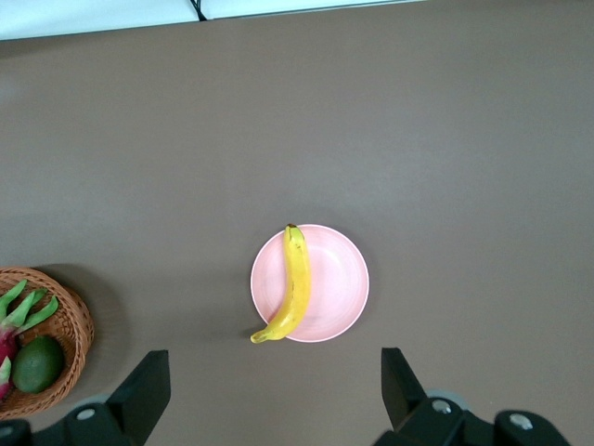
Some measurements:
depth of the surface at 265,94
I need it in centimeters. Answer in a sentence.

I'd say 61.5 centimeters.

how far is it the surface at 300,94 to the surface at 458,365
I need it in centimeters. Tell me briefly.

Just about 53.7 centimeters.

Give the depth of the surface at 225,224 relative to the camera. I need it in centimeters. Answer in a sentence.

It's roughly 62.4 centimeters from the lens.

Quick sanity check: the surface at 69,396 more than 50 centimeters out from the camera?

yes

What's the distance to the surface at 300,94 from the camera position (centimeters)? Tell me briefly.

61.2 centimeters or so.

